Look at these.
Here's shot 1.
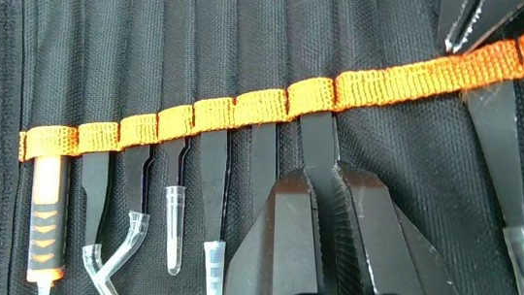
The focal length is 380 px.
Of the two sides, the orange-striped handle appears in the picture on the left.
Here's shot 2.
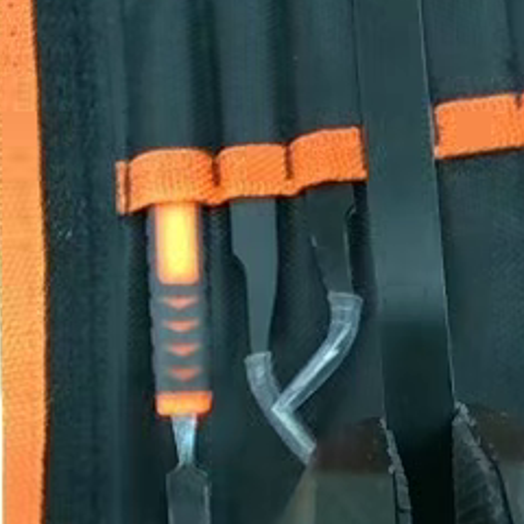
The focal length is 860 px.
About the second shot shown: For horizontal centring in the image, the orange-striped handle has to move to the right.
